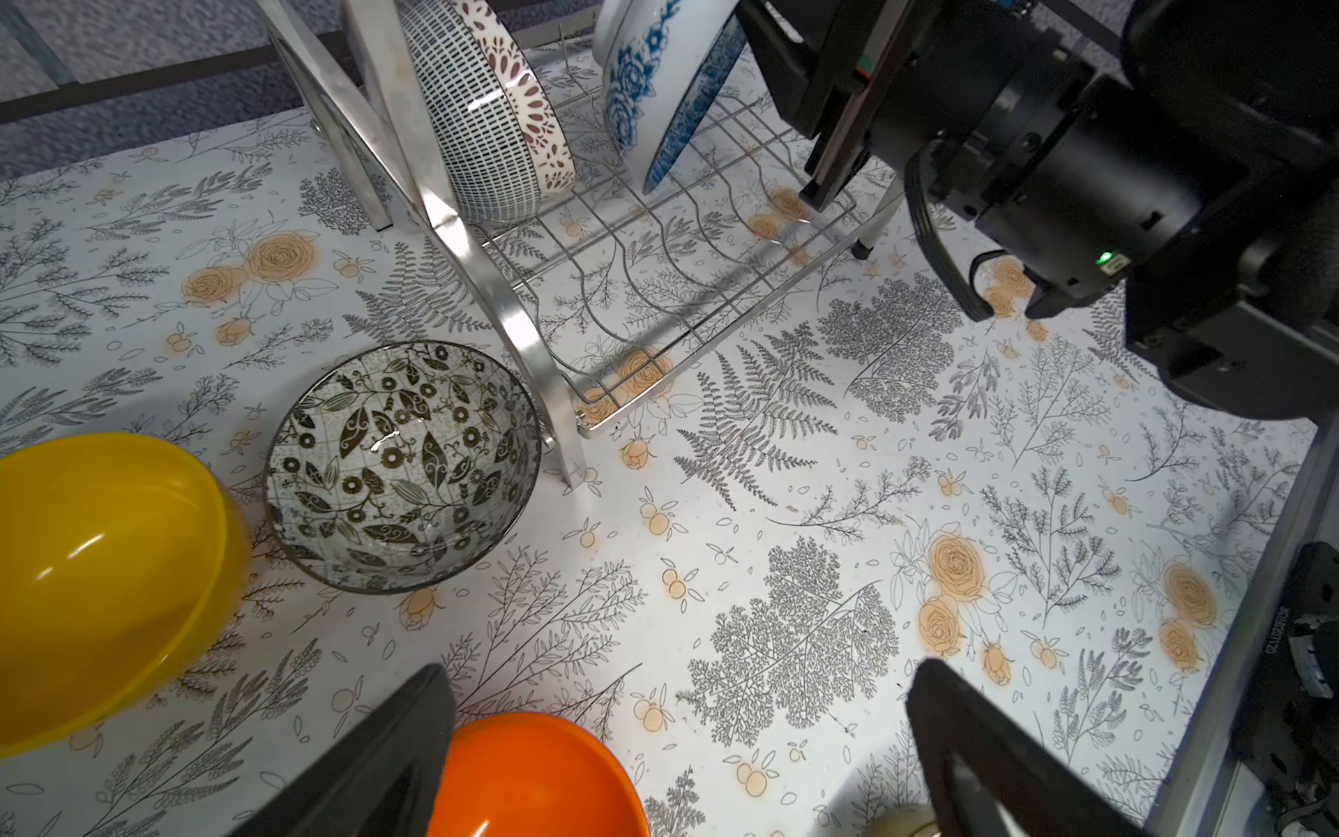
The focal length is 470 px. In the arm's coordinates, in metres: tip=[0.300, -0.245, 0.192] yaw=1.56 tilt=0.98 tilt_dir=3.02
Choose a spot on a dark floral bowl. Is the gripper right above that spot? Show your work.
Dark floral bowl: at (402, 464)
Going straight down, the gripper lands at: (620, 688)
Error right in the image: about -0.130 m
Error up in the image: about 0.103 m
Image right, in the arm's axes = (cos(yaw), sin(yaw)) = (cos(1.56), sin(1.56)) = (0.011, 1.000)
Image up, in the arm's axes = (-sin(yaw), cos(yaw)) = (-1.000, 0.011)
Move = error right * image right + error up * image up = -0.130 * (0.011, 1.000) + 0.103 * (-1.000, 0.011) = (-0.104, -0.129) m
Goal = tip + move = (0.300, -0.245) + (-0.104, -0.129) = (0.196, -0.374) m
Distance to move = sqrt((-0.104)^2 + (-0.129)^2) = 0.166 m
Lined up (within 0.02 m)? 0.166 >= 0.02, so no
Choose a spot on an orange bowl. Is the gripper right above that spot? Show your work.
Orange bowl: at (535, 775)
Going straight down, the gripper lands at: (620, 688)
Error right in the image: about -0.038 m
Error up in the image: about -0.032 m
Image right, in the arm's axes = (cos(yaw), sin(yaw)) = (cos(1.56), sin(1.56)) = (0.011, 1.000)
Image up, in the arm's axes = (-sin(yaw), cos(yaw)) = (-1.000, 0.011)
Move = error right * image right + error up * image up = -0.038 * (0.011, 1.000) + (-0.032) * (-1.000, 0.011) = (0.032, -0.038) m
Goal = tip + move = (0.300, -0.245) + (0.032, -0.038) = (0.332, -0.283) m
Distance to move = sqrt(0.032^2 + (-0.038)^2) = 0.050 m
Lined up (within 0.02 m)? 0.050 >= 0.02, so no
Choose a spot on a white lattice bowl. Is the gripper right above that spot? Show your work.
White lattice bowl: at (478, 123)
Going straight down, the gripper lands at: (620, 688)
Error right in the image: about -0.091 m
Error up in the image: about 0.229 m
Image right, in the arm's axes = (cos(yaw), sin(yaw)) = (cos(1.56), sin(1.56)) = (0.011, 1.000)
Image up, in the arm's axes = (-sin(yaw), cos(yaw)) = (-1.000, 0.011)
Move = error right * image right + error up * image up = -0.091 * (0.011, 1.000) + 0.229 * (-1.000, 0.011) = (-0.230, -0.088) m
Goal = tip + move = (0.300, -0.245) + (-0.230, -0.088) = (0.070, -0.333) m
Distance to move = sqrt((-0.230)^2 + (-0.088)^2) = 0.246 m
Lined up (within 0.02 m)? 0.246 >= 0.02, so no
